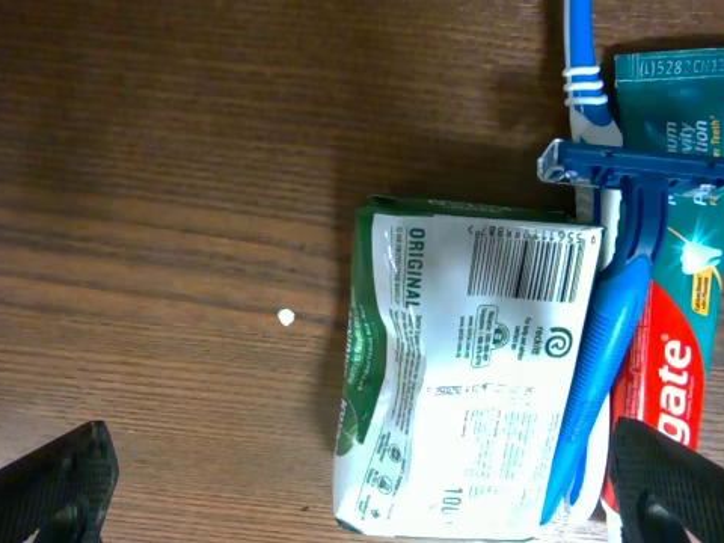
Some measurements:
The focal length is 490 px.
which way sideways does the blue razor seen at (653,175) need to go in the picture to line up with the gripper? Answer: left
For moving the blue razor seen at (653,175) to the toothpaste tube seen at (688,91), state the direction in the image: up or down. Answer: up
Should a helper move the toothpaste tube seen at (688,91) left or right, as seen here, to put it in line with the gripper? Answer: left
